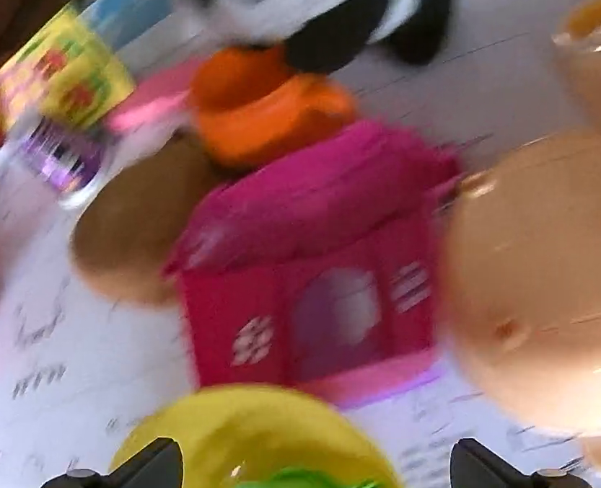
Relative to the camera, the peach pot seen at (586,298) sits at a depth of 13.7 cm.
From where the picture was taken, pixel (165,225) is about 26.2 cm away.
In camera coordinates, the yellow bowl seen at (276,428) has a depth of 14.1 cm.
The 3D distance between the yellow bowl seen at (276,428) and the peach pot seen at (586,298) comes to 9.5 cm.
